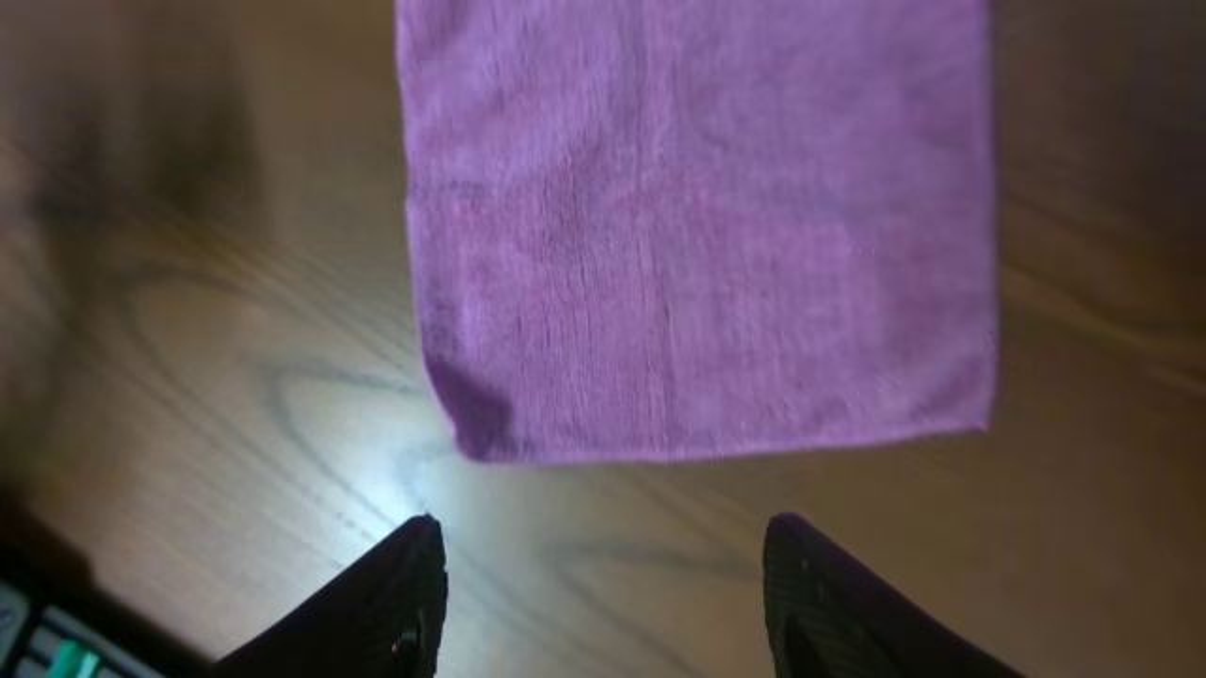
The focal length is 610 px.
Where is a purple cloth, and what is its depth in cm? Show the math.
Pixel: (701, 198)
Edge pixels: (412, 232), (990, 224)
Apparent size = √((990 − 412)² + (232 − 224)²) = 578 px
Physical size ≈ 29.9 cm
Distance = focal length × physical size / apparent size = 610 × 29.9 / 578 = 31.6 cm
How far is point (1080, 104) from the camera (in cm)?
29.7
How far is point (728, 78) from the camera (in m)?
0.317
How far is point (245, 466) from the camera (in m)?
0.347
